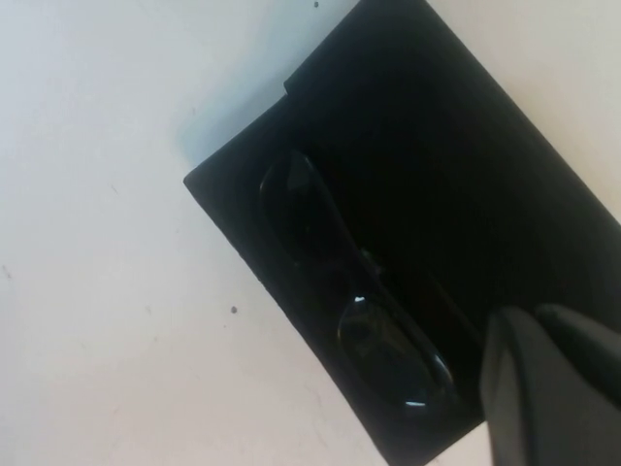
Straight-line distance, the case at <437, 223> to the spot at <161, 277>: six inches.
The camera is separated from the case at <437, 223> by ten inches.
The distance between the lens and the spot at <161, 277> is twelve inches.
From where the picture was taken, the spot at <303, 388> is about eleven inches away.
In this photo, of the spot at <423, 55> and the spot at <83, 394>, the more distant one is the spot at <83, 394>.
In camera coordinates, the spot at <88, 346> has a depth of thirteen inches.
